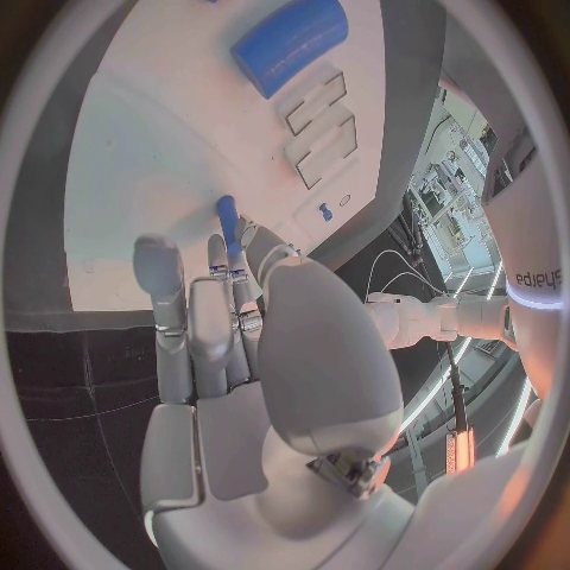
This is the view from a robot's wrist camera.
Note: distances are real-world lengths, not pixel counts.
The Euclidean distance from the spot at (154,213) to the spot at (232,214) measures 6.8 cm.
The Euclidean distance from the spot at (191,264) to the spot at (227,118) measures 14.5 cm.
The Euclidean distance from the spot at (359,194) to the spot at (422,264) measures 60.9 cm.
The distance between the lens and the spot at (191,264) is 18.6 cm.
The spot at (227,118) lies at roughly 8.5 cm from the camera.
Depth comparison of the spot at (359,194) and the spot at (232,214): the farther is the spot at (359,194).
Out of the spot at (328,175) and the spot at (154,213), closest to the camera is the spot at (154,213).
